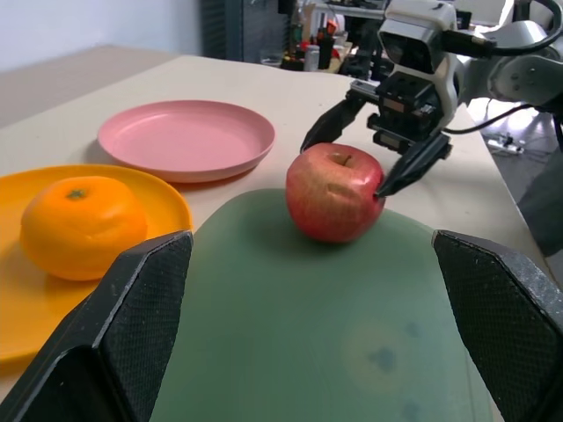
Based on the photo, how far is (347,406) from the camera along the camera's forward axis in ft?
0.601

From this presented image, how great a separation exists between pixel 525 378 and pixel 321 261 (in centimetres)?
20.5

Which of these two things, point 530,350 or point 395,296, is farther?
point 395,296

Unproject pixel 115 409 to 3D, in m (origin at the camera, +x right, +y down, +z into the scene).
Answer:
(-0.030, 0.036, 0.062)

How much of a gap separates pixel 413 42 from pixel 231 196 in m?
0.199

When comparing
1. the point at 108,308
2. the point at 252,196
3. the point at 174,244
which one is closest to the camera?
the point at 108,308

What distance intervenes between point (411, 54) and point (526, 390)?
242 millimetres

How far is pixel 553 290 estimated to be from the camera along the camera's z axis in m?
0.065

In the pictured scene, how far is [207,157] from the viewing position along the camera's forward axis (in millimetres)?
385

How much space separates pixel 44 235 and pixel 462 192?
0.374 metres

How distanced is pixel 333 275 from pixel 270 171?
6.31 inches

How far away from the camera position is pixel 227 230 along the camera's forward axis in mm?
292

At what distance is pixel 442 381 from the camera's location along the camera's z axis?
0.648 ft

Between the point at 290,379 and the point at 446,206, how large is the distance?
24.3 centimetres

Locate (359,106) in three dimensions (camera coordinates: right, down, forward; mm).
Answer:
(70, -95, 312)

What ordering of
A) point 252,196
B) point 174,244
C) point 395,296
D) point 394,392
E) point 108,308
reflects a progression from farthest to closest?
point 252,196 > point 395,296 > point 394,392 > point 174,244 > point 108,308

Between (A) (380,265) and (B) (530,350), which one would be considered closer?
(B) (530,350)

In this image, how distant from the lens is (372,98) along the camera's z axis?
0.292 m

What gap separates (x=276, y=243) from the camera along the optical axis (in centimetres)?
28.2

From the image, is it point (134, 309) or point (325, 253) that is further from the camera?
point (325, 253)

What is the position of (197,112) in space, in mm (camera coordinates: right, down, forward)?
(-112, -135, 465)

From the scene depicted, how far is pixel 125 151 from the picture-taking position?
38.3 centimetres

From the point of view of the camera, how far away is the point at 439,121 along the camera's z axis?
0.277 meters
